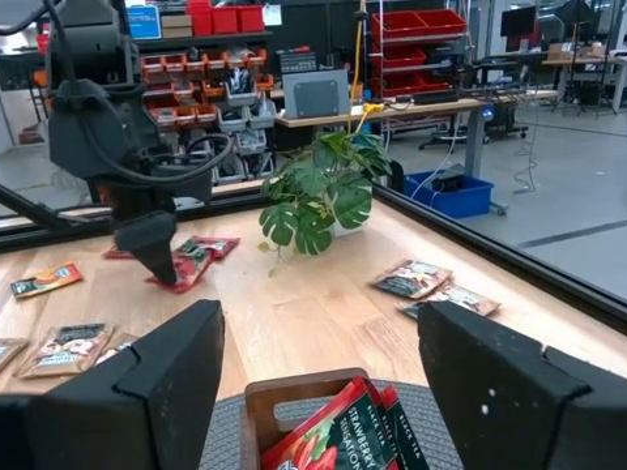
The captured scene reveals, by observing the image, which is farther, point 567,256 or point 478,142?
point 478,142

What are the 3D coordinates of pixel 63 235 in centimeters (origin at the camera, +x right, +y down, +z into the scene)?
(-38.5, 0.1, 61.9)

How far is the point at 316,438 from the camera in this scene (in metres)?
0.218

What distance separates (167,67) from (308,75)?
2.352 ft

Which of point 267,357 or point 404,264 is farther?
point 404,264

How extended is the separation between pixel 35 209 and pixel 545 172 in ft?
12.683

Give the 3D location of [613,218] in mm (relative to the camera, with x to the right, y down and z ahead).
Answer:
(1819, -99, 2707)

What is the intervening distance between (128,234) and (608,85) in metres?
6.014

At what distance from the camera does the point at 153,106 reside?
2.122 m

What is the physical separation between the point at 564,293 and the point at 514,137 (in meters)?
4.761

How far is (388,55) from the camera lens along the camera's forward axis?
4.137 meters

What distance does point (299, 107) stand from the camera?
2.265m

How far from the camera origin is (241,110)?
2.174 meters

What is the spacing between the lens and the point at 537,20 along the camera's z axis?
463.1 cm

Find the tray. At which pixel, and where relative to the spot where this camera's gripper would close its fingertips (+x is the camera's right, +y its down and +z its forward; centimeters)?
(298, 389), offset (-1.0, 6.5, 12.0)

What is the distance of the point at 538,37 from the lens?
15.412 ft

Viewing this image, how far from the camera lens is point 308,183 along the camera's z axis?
0.518 metres

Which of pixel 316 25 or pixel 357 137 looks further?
pixel 316 25
